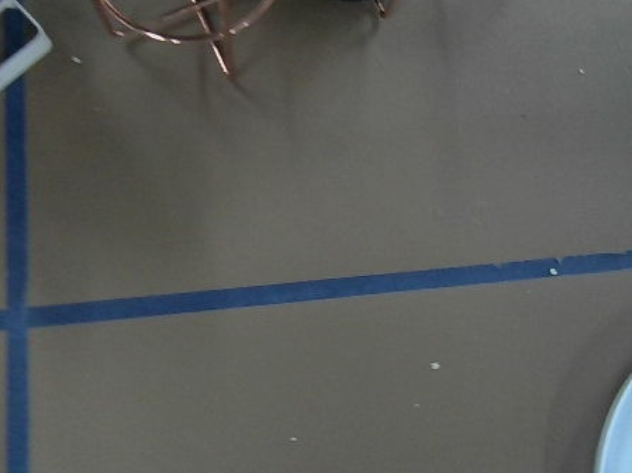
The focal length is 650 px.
camera-to-surface at (x=16, y=124) distance = 32 centimeters
the surface at (x=501, y=162) ↔ the surface at (x=163, y=187) distance = 17 centimeters
the surface at (x=163, y=187) camera depth = 32 centimeters
the surface at (x=318, y=13) depth = 34 centimeters
